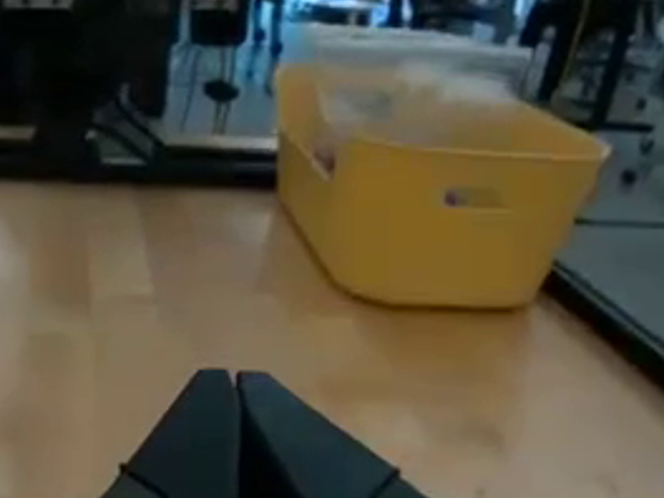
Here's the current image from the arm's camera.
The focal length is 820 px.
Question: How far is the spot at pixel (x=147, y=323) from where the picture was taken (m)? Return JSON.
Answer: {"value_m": 0.505}

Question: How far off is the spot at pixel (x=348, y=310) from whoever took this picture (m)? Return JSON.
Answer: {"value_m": 0.567}

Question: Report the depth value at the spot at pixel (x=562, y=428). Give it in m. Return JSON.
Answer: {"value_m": 0.479}

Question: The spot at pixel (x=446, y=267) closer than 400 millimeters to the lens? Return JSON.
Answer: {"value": false}

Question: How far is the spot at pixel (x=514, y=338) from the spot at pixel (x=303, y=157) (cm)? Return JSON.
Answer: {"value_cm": 20.9}

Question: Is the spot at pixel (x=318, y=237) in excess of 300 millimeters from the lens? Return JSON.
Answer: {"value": true}

